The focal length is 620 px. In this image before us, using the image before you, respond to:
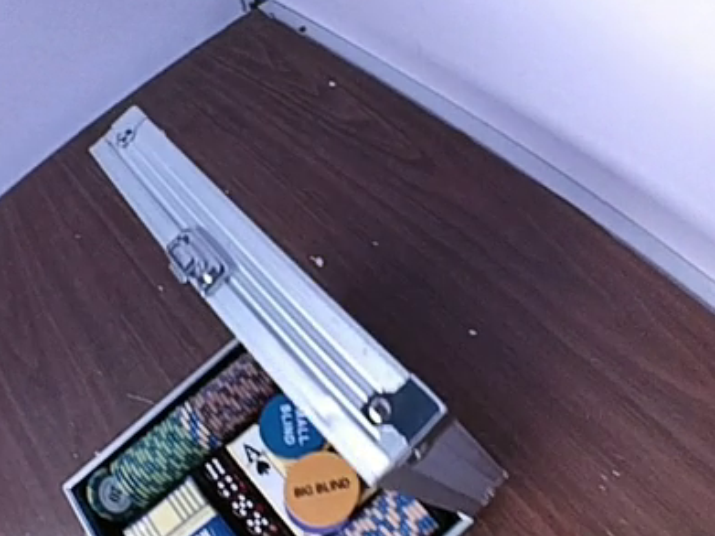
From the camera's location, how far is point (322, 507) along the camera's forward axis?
35.8 centimetres

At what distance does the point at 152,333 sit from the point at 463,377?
255 mm

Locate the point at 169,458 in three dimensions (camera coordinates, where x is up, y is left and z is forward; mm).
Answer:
(-129, 126, 392)

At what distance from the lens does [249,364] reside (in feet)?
1.355

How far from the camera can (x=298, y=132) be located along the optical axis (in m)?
0.584

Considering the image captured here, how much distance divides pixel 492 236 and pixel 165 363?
0.914 feet

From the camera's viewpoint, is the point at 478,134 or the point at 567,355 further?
the point at 478,134

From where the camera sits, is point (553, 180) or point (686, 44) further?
point (553, 180)

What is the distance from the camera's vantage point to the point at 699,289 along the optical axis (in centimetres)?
41.9

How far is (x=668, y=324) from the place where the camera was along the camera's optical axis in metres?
0.411

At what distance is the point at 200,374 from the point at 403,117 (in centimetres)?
29.8

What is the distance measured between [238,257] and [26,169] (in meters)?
0.624

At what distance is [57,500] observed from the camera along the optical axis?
430mm

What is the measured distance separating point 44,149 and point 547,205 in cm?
59.4

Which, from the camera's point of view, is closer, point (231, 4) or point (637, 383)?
point (637, 383)

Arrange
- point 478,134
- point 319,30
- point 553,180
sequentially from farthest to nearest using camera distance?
1. point 319,30
2. point 478,134
3. point 553,180

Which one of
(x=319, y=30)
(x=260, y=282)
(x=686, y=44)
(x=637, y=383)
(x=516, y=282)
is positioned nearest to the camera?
(x=260, y=282)

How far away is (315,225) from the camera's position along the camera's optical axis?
1.707ft

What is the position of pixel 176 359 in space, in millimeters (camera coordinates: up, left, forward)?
(-73, 144, 478)

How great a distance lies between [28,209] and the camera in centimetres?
61.5

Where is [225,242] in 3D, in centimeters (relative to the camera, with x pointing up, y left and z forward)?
(0.9, 4.7, 21.9)

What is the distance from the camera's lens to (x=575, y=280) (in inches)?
17.57

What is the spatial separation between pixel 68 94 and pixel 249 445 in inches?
20.27
